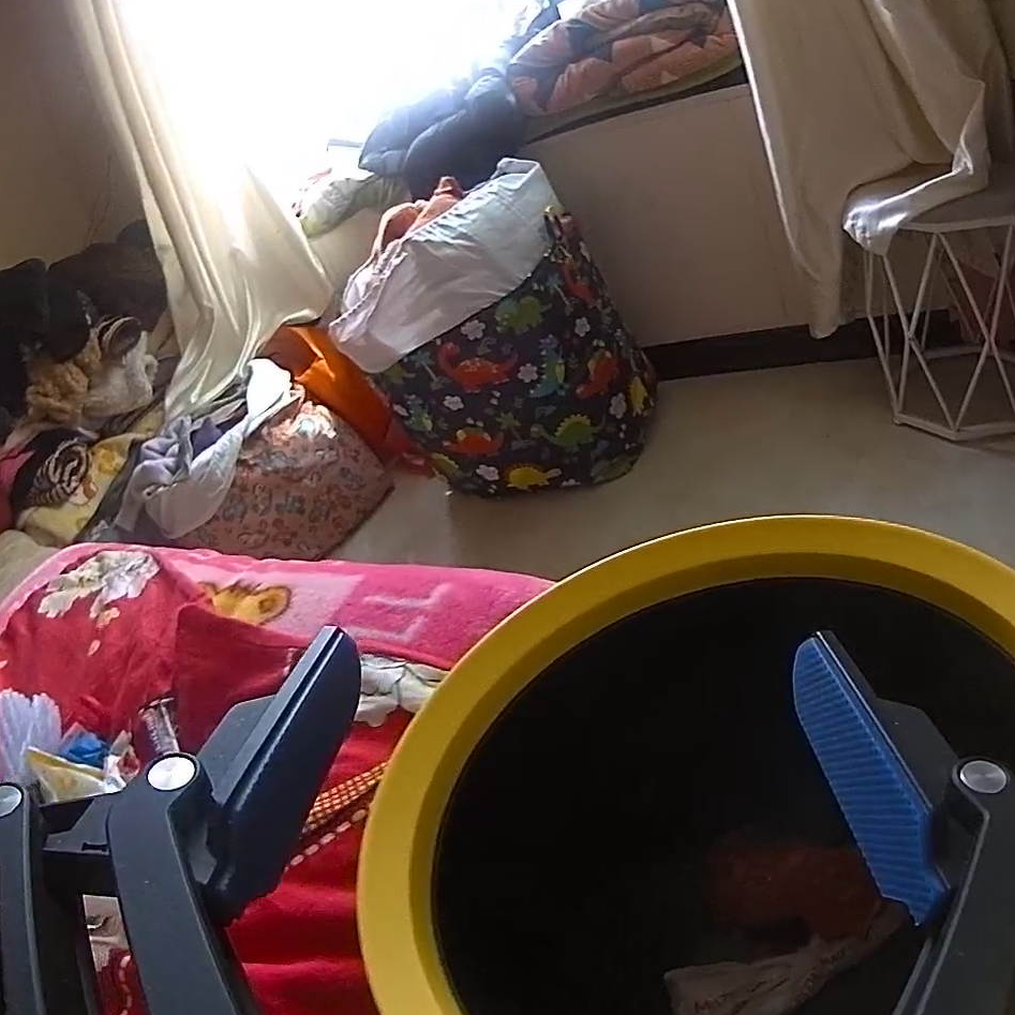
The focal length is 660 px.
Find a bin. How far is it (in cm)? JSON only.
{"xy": [549, 812], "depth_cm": 27.4}
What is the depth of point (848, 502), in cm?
103.8
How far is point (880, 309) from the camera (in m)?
1.123
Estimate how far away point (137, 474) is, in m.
1.278
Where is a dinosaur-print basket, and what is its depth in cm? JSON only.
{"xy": [537, 391], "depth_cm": 119.4}
